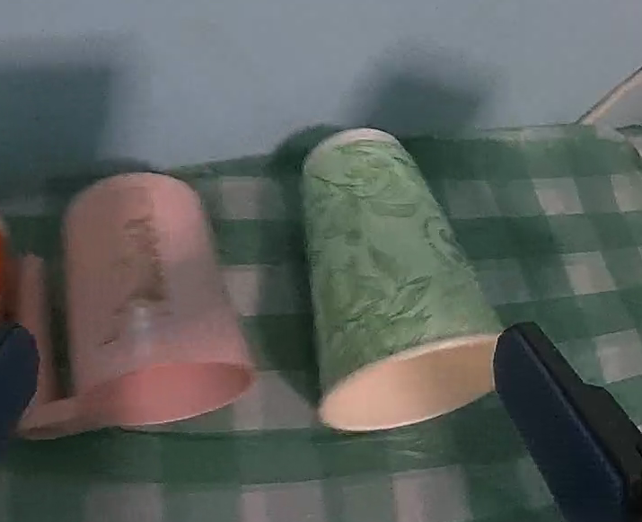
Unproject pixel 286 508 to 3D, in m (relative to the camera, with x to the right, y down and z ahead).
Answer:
(-0.013, 0.114, 0.234)

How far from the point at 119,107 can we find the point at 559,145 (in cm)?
30.1

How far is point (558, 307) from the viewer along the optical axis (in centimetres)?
31.0

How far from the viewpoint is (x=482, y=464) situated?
25.7 cm

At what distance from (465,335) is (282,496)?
0.369 ft

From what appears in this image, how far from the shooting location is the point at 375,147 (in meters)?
0.27

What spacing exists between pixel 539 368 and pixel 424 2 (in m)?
0.22

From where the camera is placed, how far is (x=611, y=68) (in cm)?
34.4

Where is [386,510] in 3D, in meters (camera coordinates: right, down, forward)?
(0.032, 0.118, 0.240)

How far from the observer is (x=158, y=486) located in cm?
22.9

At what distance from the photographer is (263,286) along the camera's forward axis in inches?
11.44

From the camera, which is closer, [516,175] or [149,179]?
[149,179]

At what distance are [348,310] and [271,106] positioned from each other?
136 mm

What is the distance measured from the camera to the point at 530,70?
1.065 feet

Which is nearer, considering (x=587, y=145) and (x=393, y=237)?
(x=393, y=237)

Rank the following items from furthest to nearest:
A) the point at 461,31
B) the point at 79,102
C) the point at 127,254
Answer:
1. the point at 461,31
2. the point at 79,102
3. the point at 127,254

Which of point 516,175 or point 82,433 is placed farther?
point 516,175

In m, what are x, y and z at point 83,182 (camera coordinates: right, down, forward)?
(-0.139, -0.043, 0.302)

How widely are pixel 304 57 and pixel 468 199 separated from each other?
142 millimetres

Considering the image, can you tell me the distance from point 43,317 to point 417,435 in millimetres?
190

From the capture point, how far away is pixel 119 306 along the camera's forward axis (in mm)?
197

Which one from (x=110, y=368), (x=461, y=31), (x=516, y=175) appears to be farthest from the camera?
(x=516, y=175)

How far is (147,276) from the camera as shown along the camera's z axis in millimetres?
204
